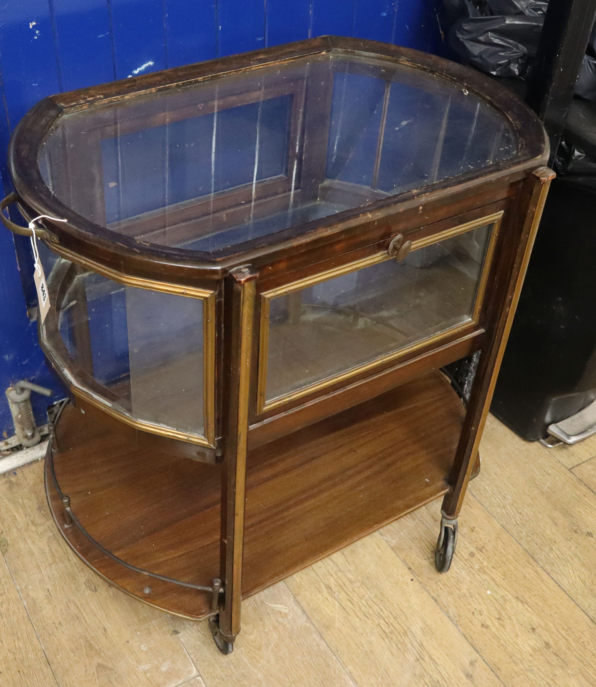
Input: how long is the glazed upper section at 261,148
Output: 0.70 metres.
